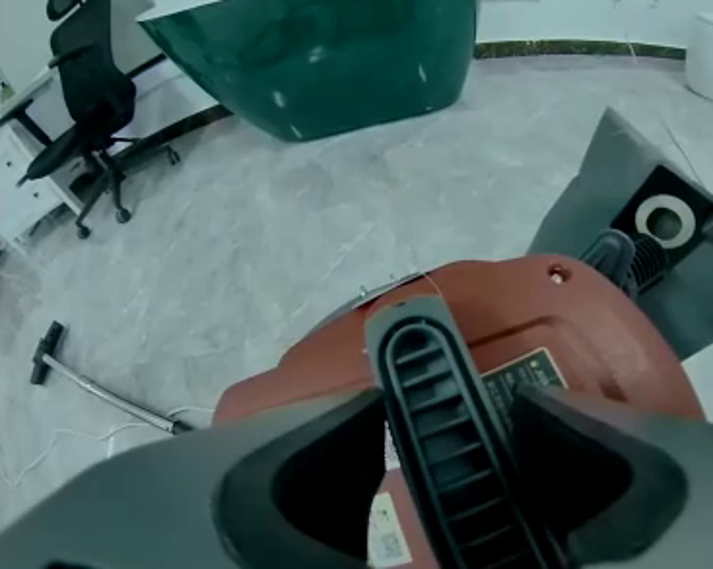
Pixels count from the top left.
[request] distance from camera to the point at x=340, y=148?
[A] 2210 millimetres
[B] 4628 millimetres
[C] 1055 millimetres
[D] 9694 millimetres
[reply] C
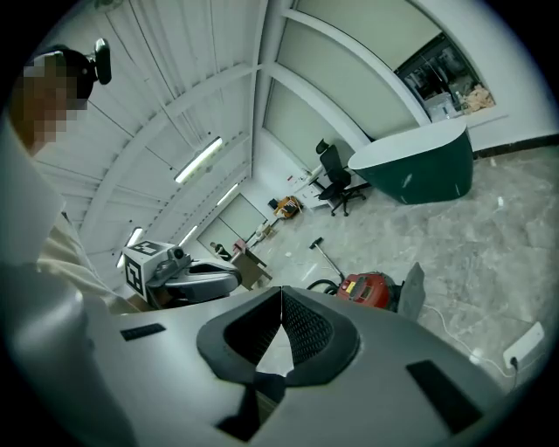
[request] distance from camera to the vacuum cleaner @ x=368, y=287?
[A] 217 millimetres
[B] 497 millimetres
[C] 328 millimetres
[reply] B
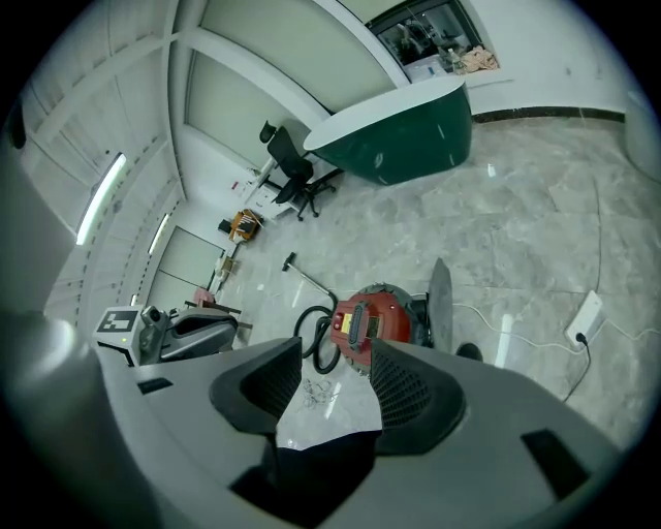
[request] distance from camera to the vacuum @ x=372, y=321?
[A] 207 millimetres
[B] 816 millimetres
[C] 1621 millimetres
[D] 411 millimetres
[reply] D
